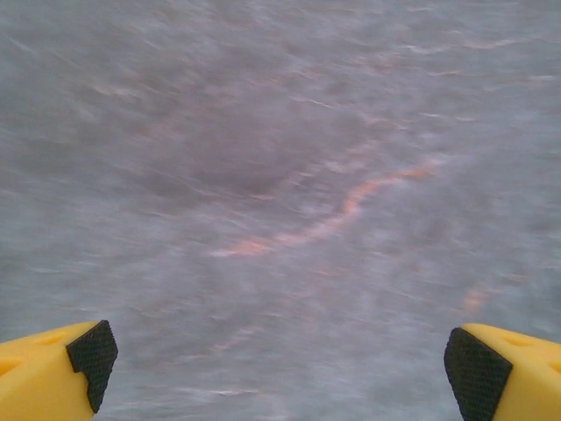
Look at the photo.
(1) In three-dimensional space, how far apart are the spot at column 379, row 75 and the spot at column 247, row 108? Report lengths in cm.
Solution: ~10.8cm
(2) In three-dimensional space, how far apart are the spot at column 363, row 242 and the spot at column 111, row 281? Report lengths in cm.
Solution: ~15.8cm
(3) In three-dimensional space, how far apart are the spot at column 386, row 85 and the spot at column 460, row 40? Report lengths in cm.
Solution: ~9.1cm
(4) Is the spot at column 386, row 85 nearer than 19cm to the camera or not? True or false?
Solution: False
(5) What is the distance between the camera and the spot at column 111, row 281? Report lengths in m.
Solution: Around 0.194m.
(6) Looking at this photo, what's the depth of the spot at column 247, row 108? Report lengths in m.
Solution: Roughly 0.233m.
